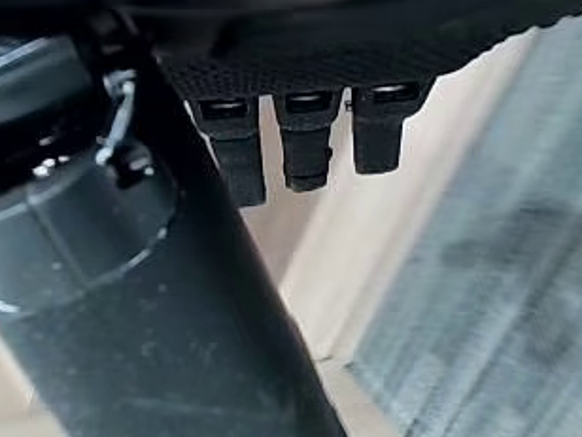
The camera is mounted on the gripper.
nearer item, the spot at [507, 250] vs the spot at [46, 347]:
spot at [46, 347]
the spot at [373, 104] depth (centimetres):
12.0
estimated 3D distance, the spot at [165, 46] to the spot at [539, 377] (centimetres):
65.4
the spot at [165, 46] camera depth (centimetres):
6.6
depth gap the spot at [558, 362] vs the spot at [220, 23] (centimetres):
55.7
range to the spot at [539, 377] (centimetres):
62.9
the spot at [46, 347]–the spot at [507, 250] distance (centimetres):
64.7
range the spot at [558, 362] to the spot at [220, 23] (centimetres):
64.6
